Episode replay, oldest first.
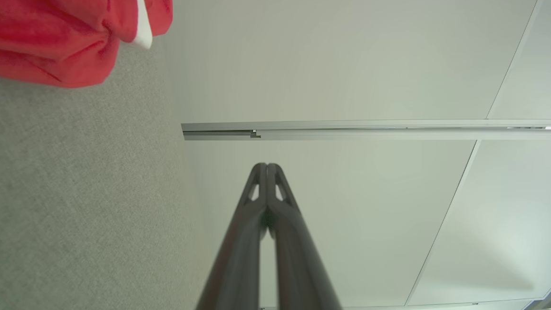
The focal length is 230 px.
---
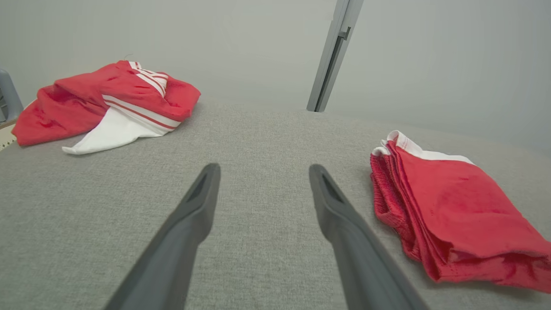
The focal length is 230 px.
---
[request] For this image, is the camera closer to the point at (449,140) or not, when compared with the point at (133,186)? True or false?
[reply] false
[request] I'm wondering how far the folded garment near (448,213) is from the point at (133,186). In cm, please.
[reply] ~31.3 centimeters
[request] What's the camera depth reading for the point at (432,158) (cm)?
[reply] 28.3 centimeters or so.
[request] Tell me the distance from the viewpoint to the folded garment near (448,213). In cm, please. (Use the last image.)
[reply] That's 22.3 centimeters.
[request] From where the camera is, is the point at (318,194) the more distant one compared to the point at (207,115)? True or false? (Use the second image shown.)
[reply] false
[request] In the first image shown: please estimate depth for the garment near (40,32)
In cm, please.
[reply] I'd estimate 10.3 centimeters.
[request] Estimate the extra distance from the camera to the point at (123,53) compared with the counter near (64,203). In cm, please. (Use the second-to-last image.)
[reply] Depth difference is 7.9 centimeters.
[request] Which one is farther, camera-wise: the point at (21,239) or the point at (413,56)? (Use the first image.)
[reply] The farther one is the point at (413,56).
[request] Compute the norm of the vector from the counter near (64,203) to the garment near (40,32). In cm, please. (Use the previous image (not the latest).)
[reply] Roughly 12.9 centimeters in a straight line.
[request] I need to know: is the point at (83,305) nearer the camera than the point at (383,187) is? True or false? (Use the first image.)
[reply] true
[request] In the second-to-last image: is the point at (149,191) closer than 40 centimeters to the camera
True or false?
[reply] true
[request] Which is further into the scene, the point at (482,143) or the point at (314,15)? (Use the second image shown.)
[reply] The point at (314,15) is further away.
